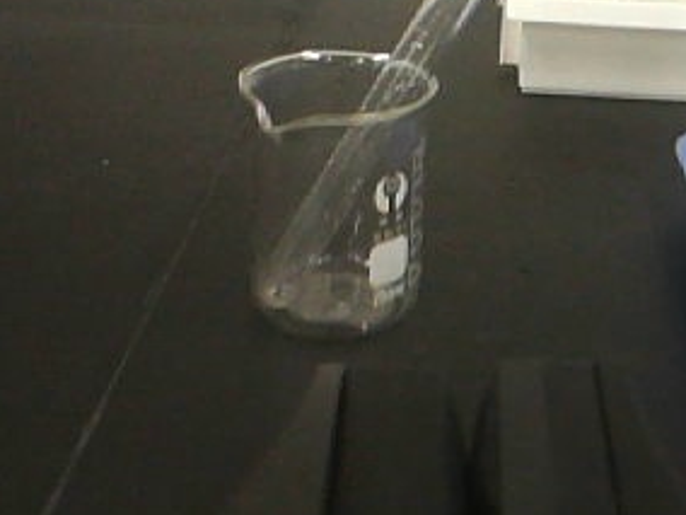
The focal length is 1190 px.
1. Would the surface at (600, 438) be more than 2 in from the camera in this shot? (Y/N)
Y
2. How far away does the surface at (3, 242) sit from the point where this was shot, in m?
Around 0.552 m.
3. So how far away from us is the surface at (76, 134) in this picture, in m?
Its depth is about 0.661 m.
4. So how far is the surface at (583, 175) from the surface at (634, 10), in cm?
Estimated: 12.3 cm.
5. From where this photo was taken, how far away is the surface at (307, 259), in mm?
Roughly 471 mm.
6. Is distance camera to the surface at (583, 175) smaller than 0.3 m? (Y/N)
N
